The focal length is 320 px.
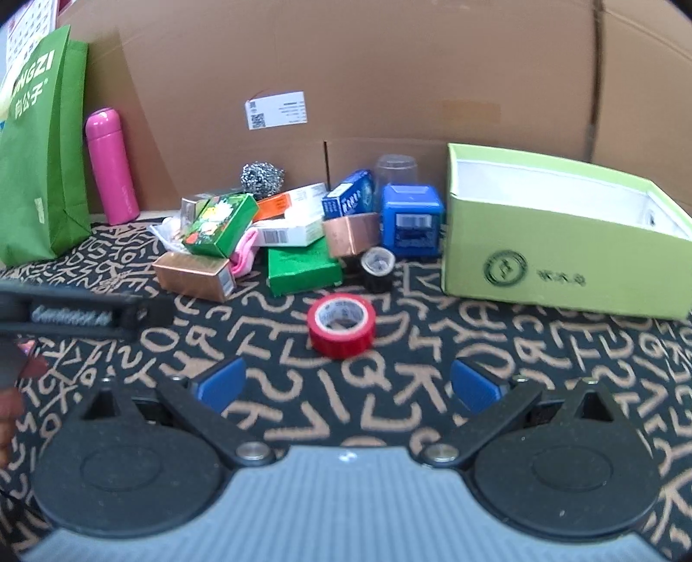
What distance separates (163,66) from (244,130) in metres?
0.168

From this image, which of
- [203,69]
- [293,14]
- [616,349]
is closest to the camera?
[616,349]

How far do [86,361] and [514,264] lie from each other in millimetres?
354

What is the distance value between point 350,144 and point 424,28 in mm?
165

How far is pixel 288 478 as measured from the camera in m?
0.049

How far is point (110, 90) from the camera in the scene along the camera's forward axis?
1.121 ft

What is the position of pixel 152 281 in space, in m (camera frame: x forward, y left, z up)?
(0.290, 0.201, 0.000)

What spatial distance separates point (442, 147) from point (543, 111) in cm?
13.3

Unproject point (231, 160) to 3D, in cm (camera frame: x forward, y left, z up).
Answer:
(39.2, 15.5, 16.3)

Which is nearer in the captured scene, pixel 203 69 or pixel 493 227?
pixel 493 227

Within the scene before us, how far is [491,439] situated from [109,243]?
1.627 feet

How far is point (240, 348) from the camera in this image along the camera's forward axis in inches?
8.50

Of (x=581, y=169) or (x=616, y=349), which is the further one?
(x=581, y=169)

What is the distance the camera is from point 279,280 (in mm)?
254

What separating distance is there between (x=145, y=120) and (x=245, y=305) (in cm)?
36.1

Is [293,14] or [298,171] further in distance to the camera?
[298,171]

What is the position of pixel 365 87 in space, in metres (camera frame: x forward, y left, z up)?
(0.311, -0.020, 0.214)

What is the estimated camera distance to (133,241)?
362 millimetres

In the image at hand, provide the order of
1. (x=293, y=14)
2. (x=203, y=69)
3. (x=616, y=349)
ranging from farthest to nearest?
1. (x=203, y=69)
2. (x=293, y=14)
3. (x=616, y=349)

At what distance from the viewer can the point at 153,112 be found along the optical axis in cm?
36.1

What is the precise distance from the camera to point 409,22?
25.4cm

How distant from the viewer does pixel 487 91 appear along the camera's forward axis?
284 mm

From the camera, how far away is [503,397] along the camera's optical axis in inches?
2.97
